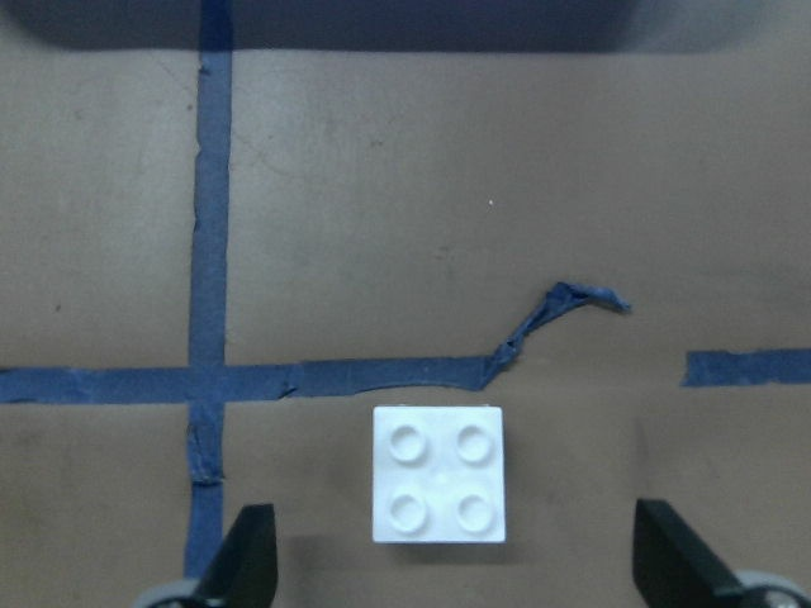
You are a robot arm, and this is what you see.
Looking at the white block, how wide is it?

~0.031 m.

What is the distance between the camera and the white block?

~0.141 m.

